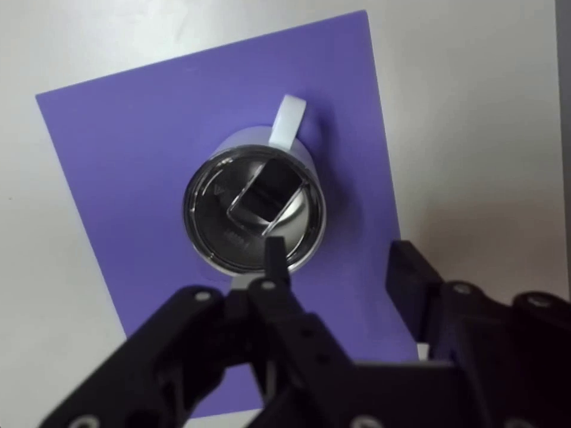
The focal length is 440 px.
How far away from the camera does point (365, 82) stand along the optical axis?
0.33 metres

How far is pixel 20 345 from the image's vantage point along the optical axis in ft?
1.36

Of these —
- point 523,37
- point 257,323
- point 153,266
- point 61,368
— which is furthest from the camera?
point 61,368

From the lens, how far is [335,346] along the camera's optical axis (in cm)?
9.3

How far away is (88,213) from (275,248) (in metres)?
0.27

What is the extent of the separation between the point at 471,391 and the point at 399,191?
0.947 feet

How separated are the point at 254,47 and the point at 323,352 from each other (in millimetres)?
284

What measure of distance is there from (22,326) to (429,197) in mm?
392

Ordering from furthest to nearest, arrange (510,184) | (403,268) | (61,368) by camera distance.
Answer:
1. (61,368)
2. (510,184)
3. (403,268)

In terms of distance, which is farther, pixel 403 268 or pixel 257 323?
pixel 403 268

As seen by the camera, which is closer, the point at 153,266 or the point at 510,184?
the point at 510,184

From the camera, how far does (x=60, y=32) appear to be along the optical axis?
32.9 cm

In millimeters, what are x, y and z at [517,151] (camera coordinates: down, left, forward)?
(-48, -180, 351)

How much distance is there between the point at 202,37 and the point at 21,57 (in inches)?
5.79

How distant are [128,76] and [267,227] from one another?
0.18 meters

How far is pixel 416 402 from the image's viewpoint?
0.283 ft

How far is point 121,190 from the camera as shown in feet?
1.19

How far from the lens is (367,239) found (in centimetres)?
37.4

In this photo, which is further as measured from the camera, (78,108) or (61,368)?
(61,368)

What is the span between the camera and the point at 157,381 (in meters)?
0.09

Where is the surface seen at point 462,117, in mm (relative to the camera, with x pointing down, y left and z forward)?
(-74, -135, 342)

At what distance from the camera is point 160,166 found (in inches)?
13.99

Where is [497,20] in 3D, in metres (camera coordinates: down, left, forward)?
(-0.138, -0.150, 0.321)
